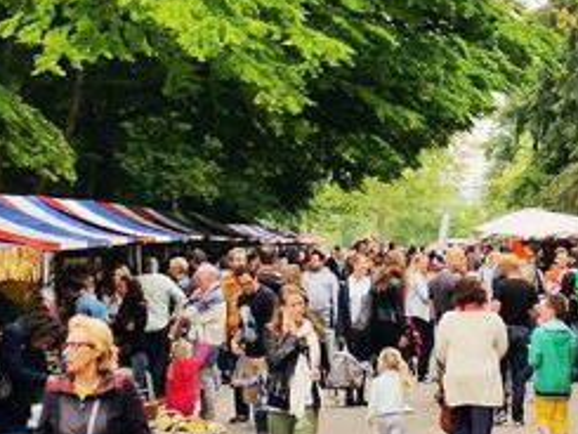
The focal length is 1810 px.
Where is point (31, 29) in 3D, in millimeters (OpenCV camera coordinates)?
(-3167, -2312, 22478)

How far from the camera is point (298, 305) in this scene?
12.6m

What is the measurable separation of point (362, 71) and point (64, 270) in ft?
21.6

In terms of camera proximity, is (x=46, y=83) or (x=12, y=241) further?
(x=46, y=83)

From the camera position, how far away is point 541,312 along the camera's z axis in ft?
52.1

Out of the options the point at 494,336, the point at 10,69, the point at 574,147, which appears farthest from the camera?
the point at 574,147

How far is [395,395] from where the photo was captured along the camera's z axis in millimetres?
15229

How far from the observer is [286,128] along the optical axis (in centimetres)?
2954

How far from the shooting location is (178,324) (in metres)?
20.1

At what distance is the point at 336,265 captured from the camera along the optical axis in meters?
35.1

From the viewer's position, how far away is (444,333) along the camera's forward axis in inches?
602

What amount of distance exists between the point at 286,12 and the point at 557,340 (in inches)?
236

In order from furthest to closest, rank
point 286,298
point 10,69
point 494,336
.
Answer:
point 10,69 > point 494,336 > point 286,298

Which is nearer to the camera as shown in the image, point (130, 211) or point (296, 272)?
point (296, 272)

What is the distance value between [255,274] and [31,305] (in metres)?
4.06

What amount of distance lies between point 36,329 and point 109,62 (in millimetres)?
16511

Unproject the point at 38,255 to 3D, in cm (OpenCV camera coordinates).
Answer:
(-209, 33, 1523)

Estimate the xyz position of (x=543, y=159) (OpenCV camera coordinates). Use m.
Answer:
(6.91, -1.57, 48.91)

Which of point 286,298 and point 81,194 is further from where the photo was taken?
point 81,194

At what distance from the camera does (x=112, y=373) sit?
8392 millimetres

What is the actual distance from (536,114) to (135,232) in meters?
27.3

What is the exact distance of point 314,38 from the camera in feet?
72.6

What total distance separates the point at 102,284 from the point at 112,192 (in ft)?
22.9
